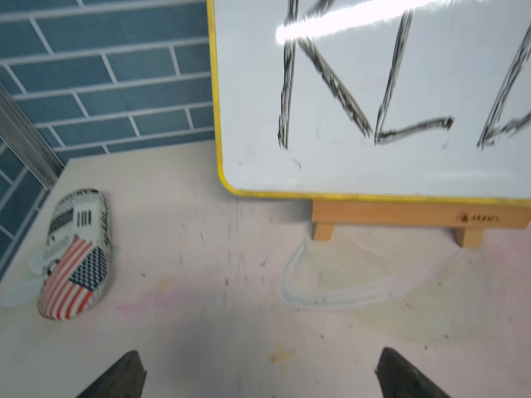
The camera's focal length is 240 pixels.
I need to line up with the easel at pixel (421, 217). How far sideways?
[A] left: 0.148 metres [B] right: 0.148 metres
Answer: [B]
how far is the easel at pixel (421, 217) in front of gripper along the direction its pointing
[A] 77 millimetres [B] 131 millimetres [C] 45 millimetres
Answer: [B]
